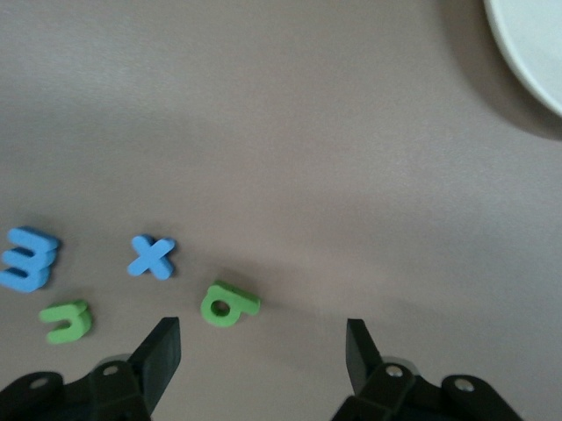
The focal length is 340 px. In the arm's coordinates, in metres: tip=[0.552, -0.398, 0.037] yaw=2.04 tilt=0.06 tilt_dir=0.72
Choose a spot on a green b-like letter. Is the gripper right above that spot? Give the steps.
Green b-like letter: pixel (225, 302)
Going straight down, the gripper lands at: (265, 305)
Offset right in the image: about -0.025 m
Offset up in the image: about 0.002 m
Image right, in the arm's axes = (cos(yaw), sin(yaw)) = (cos(2.04), sin(2.04)) = (-0.452, 0.892)
Image up, in the arm's axes = (-sin(yaw), cos(yaw)) = (-0.892, -0.452)
Move = offset right * image right + offset up * image up = -0.025 * (-0.452, 0.892) + 0.002 * (-0.892, -0.452) = (0.010, -0.023) m
New position = tip + move = (0.552, -0.398) + (0.010, -0.023) = (0.562, -0.421) m
Length of the move = sqrt(0.010^2 + (-0.023)^2) = 0.025 m
Lined up (within 0.02 m)? 0.025 >= 0.02, so no
